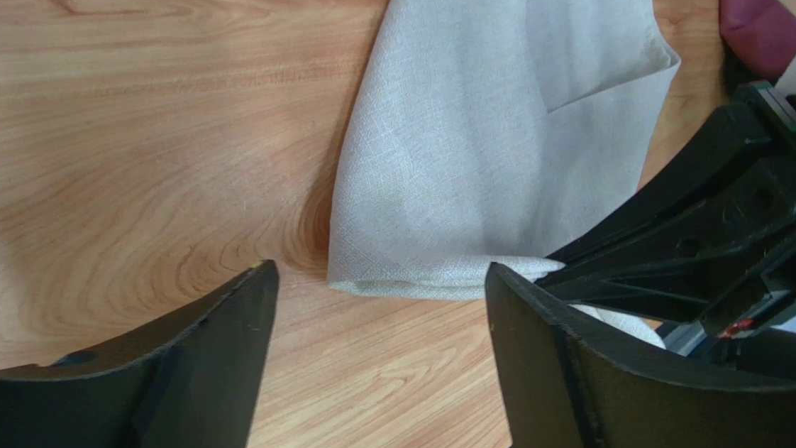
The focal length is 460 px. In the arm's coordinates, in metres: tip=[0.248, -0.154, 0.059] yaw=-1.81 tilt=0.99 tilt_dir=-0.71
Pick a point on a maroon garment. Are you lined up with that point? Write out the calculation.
Maroon garment: pixel (763, 32)
Where the gripper would land, going straight down: (308, 257)
Error right in the image ≈ 0.409 m
Error up in the image ≈ 0.173 m
Image right, in the arm's axes = (cos(yaw), sin(yaw)) = (cos(-1.81), sin(-1.81)) = (-0.237, -0.972)
Image up, in the arm's axes = (-sin(yaw), cos(yaw)) = (0.972, -0.237)
Move = error right × image right + error up × image up = 0.409 × (-0.237, -0.972) + 0.173 × (0.972, -0.237) = (0.071, -0.439) m
Goal = tip + move = (0.248, -0.154) + (0.071, -0.439) = (0.319, -0.593) m
Length of the move = √(0.071² + (-0.439)²) = 0.445 m
Lined up (within 0.02 m)? 0.445 ≥ 0.02, so no
